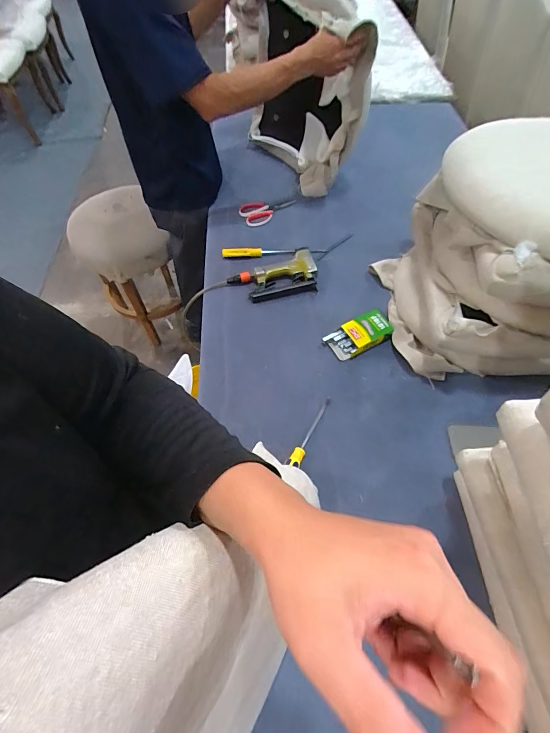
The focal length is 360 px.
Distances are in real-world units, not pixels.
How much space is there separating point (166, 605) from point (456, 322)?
0.688m

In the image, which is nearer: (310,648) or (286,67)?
(310,648)

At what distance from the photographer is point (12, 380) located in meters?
0.239

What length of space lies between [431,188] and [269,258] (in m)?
0.457

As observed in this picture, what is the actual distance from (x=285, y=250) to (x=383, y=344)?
16.32 inches

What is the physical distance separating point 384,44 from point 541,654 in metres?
2.251

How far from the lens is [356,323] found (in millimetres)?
875

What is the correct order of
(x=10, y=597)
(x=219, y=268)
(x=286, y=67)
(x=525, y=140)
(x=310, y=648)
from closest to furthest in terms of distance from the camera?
1. (x=310, y=648)
2. (x=10, y=597)
3. (x=525, y=140)
4. (x=286, y=67)
5. (x=219, y=268)

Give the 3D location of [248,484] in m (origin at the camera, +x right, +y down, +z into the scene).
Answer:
(-0.019, 0.084, 0.257)

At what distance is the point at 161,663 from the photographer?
204 mm

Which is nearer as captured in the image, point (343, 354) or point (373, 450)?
point (373, 450)

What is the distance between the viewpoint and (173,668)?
0.213 meters

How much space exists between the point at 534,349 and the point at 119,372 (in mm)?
789

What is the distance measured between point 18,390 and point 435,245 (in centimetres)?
82.0

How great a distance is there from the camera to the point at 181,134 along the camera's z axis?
3.179ft

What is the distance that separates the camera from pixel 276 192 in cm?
130.6

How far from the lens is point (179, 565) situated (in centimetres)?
23.2

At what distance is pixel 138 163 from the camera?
3.540ft

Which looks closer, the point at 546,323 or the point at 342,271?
the point at 546,323

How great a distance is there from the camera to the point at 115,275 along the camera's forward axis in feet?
4.465

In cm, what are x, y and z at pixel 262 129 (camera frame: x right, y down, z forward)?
(-4.6, -86.9, 130.8)

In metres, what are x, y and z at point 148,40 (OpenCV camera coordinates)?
(-0.290, -0.748, 0.813)

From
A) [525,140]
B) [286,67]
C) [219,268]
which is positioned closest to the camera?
[525,140]
